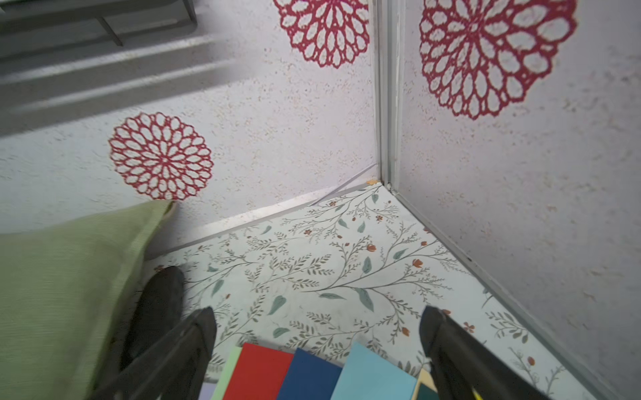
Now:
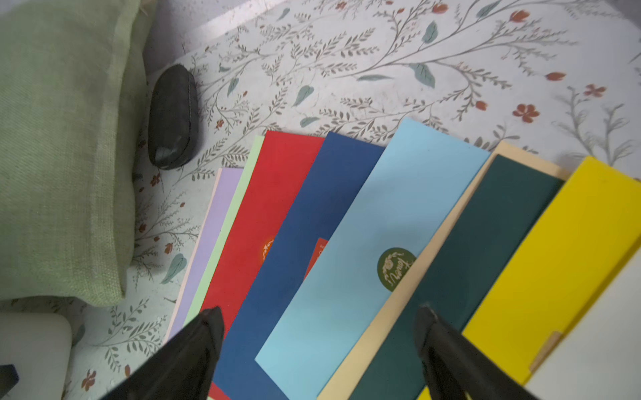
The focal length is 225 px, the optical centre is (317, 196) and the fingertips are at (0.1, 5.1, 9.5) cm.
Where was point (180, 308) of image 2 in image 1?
out of view
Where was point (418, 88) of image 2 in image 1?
[362, 310]
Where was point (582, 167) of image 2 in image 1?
out of view
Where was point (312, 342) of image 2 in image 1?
out of view
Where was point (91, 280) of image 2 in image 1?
out of view
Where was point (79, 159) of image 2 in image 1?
[57, 386]
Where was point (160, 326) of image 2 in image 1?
out of view
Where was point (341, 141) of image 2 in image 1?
[307, 359]
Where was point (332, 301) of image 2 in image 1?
out of view
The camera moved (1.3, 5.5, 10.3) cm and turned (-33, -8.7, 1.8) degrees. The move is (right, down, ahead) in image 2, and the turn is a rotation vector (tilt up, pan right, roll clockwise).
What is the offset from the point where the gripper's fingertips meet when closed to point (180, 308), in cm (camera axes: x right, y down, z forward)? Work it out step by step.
In image 1: out of view, so can't triangulate
Depth ≈ 21.3 cm
Right of the camera ≈ -13.1 cm
Down from the camera ≈ 10.0 cm
From the fingertips = (right, down, depth) - fingertips = (-13.1, 10.0, 21.3) - (0.1, 5.1, 9.5) = (-13.2, 4.9, 11.8) cm
Is that point where the fingertips would close? no
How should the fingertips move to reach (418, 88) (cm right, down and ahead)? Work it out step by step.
In image 1: (362, 310)
Lens distortion: small, but non-square pixels can throw off triangulation
Depth ≈ 22.2 cm
Right of the camera ≈ 10.0 cm
Down from the camera ≈ -9.9 cm
From the fingertips = (right, down, depth) - fingertips = (10.0, -9.9, 22.2) - (0.1, 5.1, 9.5) = (9.9, -15.0, 12.7) cm
Is that point where the fingertips would close? no
